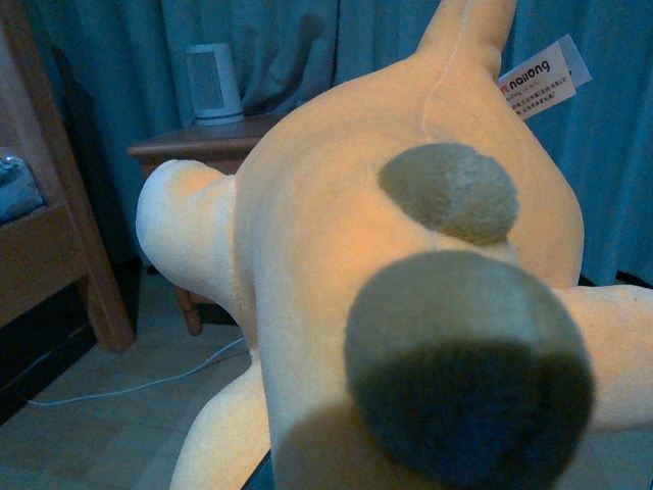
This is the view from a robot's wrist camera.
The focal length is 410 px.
depth from camera for pixel 199,315
1: 104.8 centimeters
2: 202.9 centimeters
1
Is it the case that pixel 232,29 is closer to the camera than pixel 207,240?
1: Yes
2: No
2
what is distance of pixel 22,185 to the camera
1: 45.0 centimeters
2: 14.0 centimeters
3: 25.1 centimeters
4: 80.7 centimeters
4
Determine the additional camera distance of pixel 162,233 over pixel 584,404.
1: 3.2 centimeters
2: 6.8 centimeters
2
Not the pixel distance, the real one: how far is pixel 232,29 from pixel 377,283?
1: 46.6 centimeters
2: 71.6 centimeters
3: 110.1 centimeters
4: 169.1 centimeters
3
